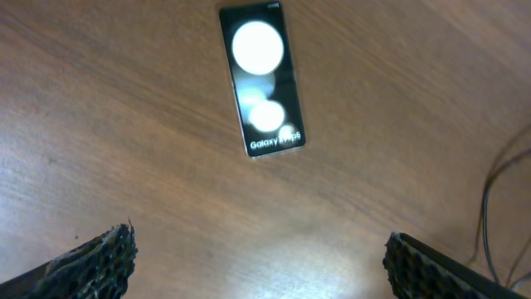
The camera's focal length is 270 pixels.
Question: How far is it from the fingertips to the phone seen at (253, 26)? A rough figure will do. Say it as you would aloud.
Answer: Ten inches

